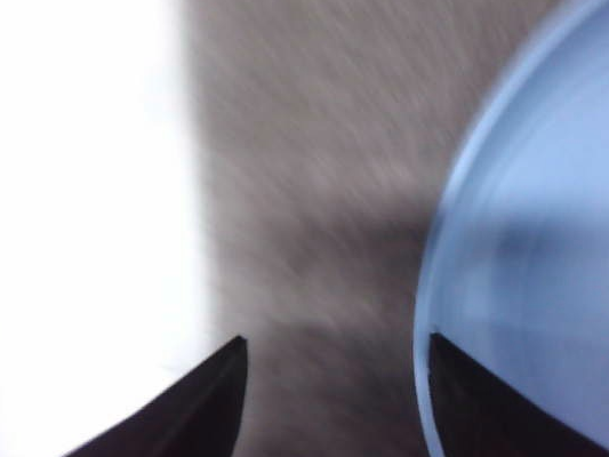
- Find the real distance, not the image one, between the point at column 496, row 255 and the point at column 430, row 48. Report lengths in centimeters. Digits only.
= 6.1
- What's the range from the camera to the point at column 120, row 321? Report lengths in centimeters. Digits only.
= 14.6
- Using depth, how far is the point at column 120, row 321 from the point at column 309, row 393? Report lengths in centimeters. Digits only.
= 5.7
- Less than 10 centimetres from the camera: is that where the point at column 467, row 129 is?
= No.
